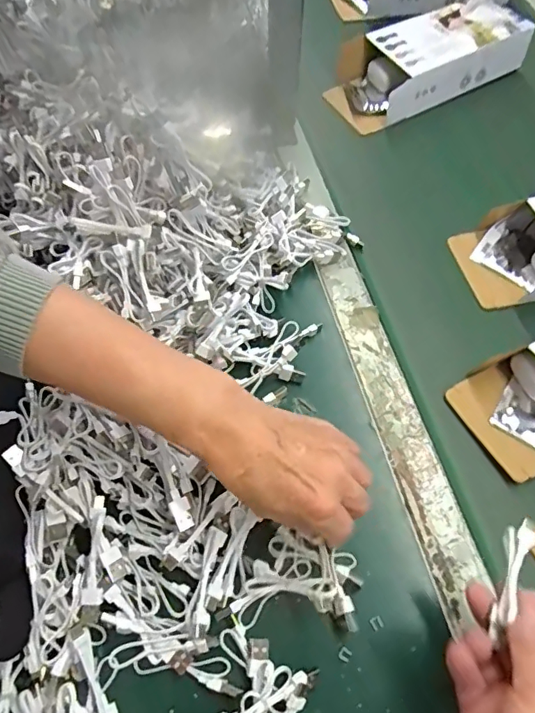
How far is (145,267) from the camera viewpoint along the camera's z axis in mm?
394

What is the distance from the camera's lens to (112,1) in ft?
1.690

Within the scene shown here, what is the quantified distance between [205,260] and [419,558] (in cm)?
30.2

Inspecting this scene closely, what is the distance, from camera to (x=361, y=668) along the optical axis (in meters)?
0.341

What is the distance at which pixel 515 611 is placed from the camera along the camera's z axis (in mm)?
288

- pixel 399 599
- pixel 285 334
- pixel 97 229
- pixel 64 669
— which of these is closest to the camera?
pixel 64 669

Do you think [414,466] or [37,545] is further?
[414,466]

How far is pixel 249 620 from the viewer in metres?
0.355

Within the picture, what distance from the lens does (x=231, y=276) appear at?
445 millimetres

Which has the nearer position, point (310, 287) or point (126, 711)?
point (126, 711)

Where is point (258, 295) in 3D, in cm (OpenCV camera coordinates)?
(-0.8, -5.7, 46.1)

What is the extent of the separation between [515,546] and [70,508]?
11.95 inches

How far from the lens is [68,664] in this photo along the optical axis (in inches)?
12.90

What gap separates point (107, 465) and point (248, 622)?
0.497 ft

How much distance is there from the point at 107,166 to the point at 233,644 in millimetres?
362

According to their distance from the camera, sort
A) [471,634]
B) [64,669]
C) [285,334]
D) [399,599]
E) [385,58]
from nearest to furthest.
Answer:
[471,634] → [64,669] → [399,599] → [285,334] → [385,58]

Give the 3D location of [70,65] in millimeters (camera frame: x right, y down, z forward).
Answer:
(-194, -286, 483)

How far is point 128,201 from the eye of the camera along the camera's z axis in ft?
1.330

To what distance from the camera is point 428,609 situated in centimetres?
35.7

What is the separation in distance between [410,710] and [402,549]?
0.099 meters

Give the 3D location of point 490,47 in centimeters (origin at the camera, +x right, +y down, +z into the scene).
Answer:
(26.9, -37.3, 59.3)

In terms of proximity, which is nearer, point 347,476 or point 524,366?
point 347,476

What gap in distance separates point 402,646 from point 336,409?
0.178 meters
